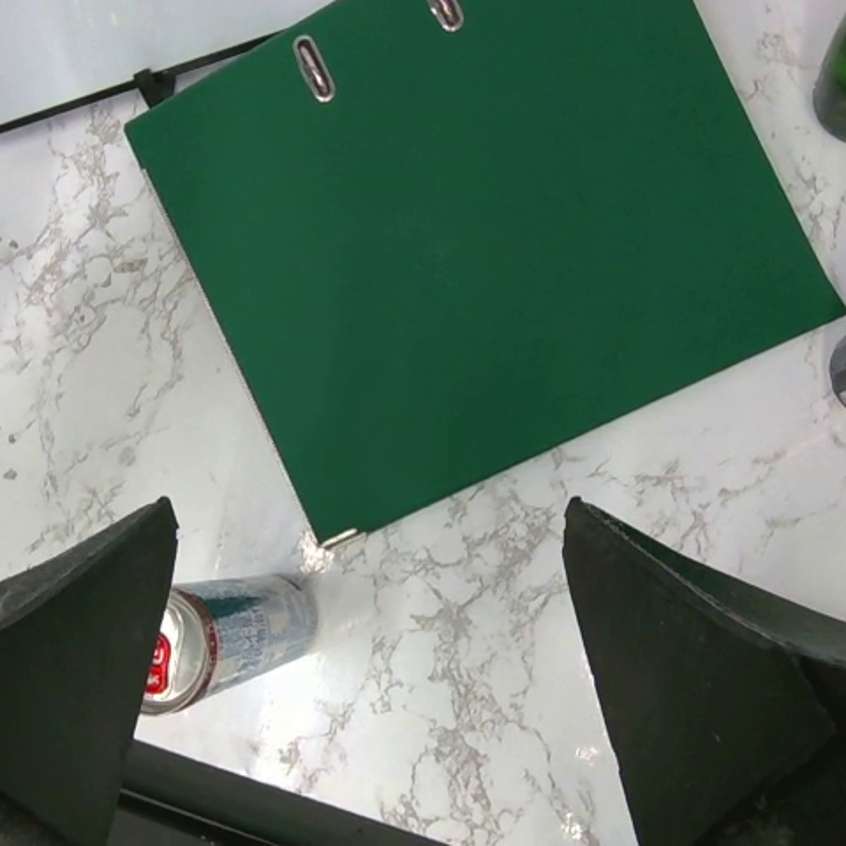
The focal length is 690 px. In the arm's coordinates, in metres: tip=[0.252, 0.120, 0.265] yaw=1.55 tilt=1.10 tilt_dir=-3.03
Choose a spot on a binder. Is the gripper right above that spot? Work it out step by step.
Binder: pixel (474, 228)
Where the gripper would land: (488, 554)
Error right in the picture ≈ 0.005 m, after correcting for the viewing angle (in raw pixels, the point is left of the landing spot)
Error up in the picture ≈ 0.178 m
Picture right, in the arm's axes = (cos(yaw), sin(yaw)) = (cos(1.55), sin(1.55)) = (0.021, 1.000)
Picture up, in the arm's axes = (-sin(yaw), cos(yaw)) = (-1.000, 0.021)
Move = error right × picture right + error up × picture up = 0.005 × (0.021, 1.000) + 0.178 × (-1.000, 0.021) = (-0.178, 0.009) m
Goal = tip + move = (0.252, 0.120) + (-0.178, 0.009) = (0.074, 0.129) m
Length of the move = √((-0.178)² + 0.009²) = 0.178 m
Lined up (within 0.02 m)? 0.178 ≥ 0.02, so no
